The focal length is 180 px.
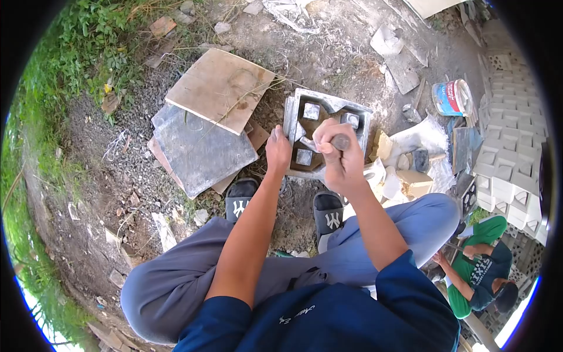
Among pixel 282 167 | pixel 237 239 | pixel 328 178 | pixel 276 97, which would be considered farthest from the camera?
pixel 276 97

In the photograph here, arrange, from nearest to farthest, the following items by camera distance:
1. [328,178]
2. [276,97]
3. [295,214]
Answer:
[328,178]
[276,97]
[295,214]

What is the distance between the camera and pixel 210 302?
8.30 inches

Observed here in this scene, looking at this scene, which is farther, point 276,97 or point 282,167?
point 276,97

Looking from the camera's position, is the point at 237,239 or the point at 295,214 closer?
the point at 237,239

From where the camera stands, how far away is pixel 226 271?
0.26m

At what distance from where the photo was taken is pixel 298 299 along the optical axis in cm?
27.8

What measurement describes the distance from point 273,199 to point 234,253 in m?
0.15

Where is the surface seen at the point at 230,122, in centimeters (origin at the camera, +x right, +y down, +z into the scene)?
(-11.9, -15.2, 43.0)

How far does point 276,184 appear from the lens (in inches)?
15.83

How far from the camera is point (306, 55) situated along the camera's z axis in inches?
19.93

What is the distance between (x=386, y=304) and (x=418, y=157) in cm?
69.0

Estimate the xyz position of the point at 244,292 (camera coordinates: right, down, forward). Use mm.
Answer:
(-54, 180, 252)

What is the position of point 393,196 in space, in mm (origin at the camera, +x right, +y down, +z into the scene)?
(441, 54, 588)

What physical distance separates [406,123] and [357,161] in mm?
624

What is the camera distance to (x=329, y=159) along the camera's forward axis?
9.51 inches

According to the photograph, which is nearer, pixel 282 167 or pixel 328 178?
pixel 328 178

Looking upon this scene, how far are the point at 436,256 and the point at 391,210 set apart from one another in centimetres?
87.2

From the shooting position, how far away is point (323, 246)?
60.7 cm

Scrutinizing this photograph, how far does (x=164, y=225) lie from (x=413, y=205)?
825 millimetres

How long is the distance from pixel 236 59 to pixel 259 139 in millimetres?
281

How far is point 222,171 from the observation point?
502mm

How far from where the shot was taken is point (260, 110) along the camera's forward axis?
1.779ft
